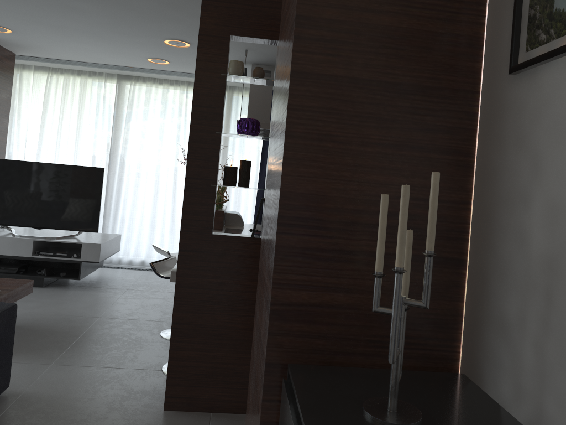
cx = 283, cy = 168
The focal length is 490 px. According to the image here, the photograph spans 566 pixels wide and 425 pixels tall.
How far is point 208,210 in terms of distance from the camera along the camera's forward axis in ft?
8.91

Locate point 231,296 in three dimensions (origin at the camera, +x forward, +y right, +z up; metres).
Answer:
(2.72, -0.28, -0.71)

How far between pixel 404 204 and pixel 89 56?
18.2ft

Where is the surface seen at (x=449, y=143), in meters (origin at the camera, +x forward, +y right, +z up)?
(1.09, 0.37, 0.06)

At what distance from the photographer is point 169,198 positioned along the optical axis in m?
6.67

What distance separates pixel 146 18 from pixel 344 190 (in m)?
3.48

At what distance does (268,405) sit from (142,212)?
5.85 metres

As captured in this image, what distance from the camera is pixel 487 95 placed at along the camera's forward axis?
1076 mm

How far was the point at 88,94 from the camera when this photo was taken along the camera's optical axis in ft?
21.8

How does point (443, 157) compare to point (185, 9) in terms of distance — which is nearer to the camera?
point (443, 157)

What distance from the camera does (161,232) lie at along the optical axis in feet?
21.7

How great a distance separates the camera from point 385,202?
34.1 inches

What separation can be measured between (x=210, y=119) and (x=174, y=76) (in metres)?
3.81

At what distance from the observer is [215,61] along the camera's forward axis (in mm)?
2738

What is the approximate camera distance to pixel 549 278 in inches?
31.9

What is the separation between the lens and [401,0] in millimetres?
1092

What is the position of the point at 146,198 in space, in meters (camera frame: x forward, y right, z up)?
(6.61, -1.84, -0.41)

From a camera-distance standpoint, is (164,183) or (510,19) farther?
(164,183)

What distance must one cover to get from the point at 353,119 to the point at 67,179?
4.85 metres

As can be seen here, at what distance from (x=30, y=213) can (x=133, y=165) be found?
1660 millimetres

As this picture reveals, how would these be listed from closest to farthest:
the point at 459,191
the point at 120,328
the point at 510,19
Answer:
the point at 510,19 → the point at 459,191 → the point at 120,328

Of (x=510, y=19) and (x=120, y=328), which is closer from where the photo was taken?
(x=510, y=19)

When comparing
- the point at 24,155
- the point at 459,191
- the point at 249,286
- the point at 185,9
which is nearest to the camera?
the point at 459,191
